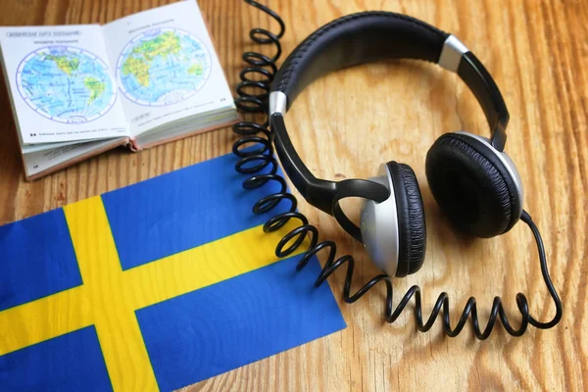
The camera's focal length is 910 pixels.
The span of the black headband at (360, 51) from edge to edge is 157mm.
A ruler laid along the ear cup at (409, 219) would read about 71mm.
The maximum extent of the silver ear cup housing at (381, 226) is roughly 73mm.
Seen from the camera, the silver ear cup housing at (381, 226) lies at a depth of 601mm.
